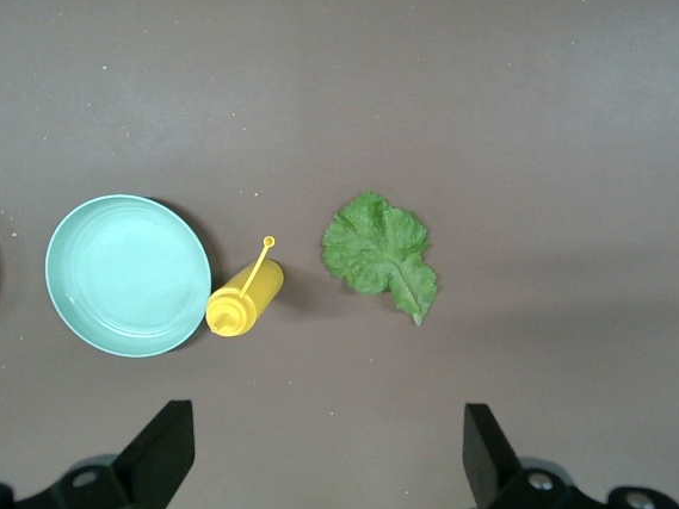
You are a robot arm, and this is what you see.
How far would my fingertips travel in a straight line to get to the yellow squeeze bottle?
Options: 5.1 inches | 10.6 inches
10.6 inches
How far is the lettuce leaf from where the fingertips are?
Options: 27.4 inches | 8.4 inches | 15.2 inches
15.2 inches
